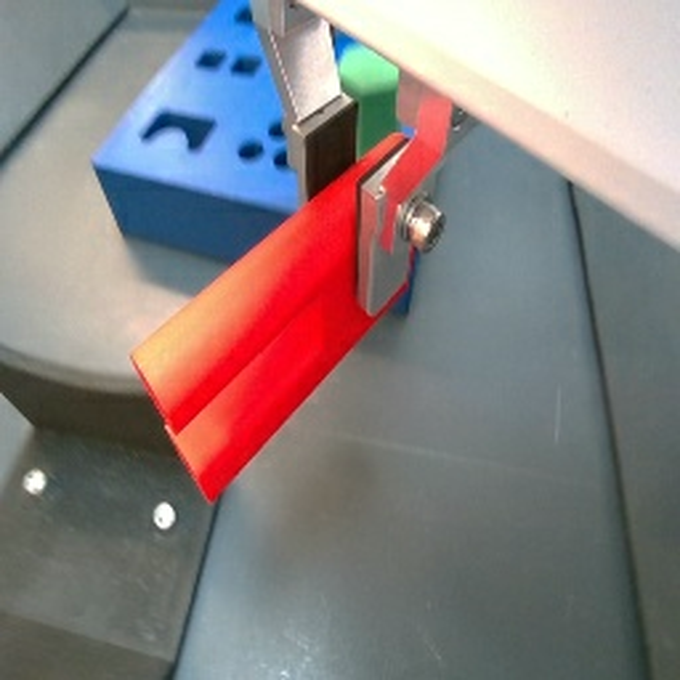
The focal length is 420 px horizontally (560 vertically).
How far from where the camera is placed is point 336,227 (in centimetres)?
12.1

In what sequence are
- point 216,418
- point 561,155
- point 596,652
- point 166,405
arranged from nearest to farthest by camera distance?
point 561,155, point 166,405, point 216,418, point 596,652

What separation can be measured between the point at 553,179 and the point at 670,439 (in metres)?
0.191

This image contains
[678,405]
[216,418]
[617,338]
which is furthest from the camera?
[617,338]

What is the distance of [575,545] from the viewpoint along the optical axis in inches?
8.15

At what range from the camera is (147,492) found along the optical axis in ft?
0.723

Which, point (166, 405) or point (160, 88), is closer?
point (166, 405)

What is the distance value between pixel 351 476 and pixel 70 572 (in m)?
0.146

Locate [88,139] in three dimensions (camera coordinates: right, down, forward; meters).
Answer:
(-0.228, -0.141, 0.385)

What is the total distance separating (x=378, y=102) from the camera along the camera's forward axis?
0.225m

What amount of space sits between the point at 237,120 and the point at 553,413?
0.258m

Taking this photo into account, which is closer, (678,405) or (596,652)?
(596,652)

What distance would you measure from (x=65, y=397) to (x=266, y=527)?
113 millimetres

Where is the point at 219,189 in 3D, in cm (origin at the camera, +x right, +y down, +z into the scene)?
(-7.3, -7.2, 26.6)

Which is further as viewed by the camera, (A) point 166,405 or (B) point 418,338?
(B) point 418,338

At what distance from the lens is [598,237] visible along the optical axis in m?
0.285

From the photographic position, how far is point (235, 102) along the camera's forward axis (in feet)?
1.026

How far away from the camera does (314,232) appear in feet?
0.387

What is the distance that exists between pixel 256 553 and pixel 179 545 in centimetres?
3.9

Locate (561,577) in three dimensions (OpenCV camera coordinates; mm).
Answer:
(112, 87, 201)

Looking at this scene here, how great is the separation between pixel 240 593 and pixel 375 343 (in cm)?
13.4

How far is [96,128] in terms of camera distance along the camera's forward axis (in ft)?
1.290

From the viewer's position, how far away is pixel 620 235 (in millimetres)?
272
